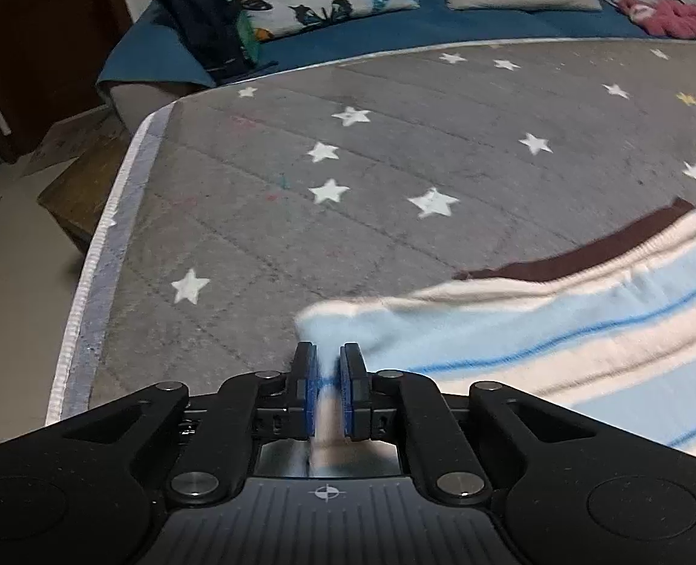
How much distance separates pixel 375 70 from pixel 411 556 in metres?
0.41

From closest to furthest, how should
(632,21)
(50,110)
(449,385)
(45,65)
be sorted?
(449,385) → (632,21) → (45,65) → (50,110)

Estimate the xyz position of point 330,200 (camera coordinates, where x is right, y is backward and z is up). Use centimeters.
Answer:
(-1.1, -28.5, 5.2)

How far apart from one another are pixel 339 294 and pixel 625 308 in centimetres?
14.8

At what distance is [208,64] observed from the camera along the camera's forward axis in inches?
40.38

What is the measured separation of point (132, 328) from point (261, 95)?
0.25 metres

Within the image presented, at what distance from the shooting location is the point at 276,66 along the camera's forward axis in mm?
1118

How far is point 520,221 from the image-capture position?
252mm

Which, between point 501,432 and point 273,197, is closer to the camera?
point 501,432

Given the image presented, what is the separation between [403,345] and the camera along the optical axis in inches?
7.41

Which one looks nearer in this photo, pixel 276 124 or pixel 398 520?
pixel 398 520

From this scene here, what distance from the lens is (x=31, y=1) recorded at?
1409 millimetres

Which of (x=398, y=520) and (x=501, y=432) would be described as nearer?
(x=398, y=520)

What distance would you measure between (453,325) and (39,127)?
2.43 meters

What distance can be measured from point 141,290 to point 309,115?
0.642ft

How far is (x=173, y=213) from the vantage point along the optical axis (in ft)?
0.98

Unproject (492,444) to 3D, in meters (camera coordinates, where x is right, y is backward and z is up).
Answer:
(0.028, -0.081, -0.032)

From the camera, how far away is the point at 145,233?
29.1 cm

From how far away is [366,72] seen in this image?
0.39 metres

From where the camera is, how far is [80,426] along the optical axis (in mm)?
73

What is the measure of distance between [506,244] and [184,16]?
3.480ft

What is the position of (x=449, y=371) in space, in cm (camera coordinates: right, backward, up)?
(4.2, -18.2, -3.7)

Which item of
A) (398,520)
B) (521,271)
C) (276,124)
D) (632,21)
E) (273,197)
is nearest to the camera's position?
(398,520)
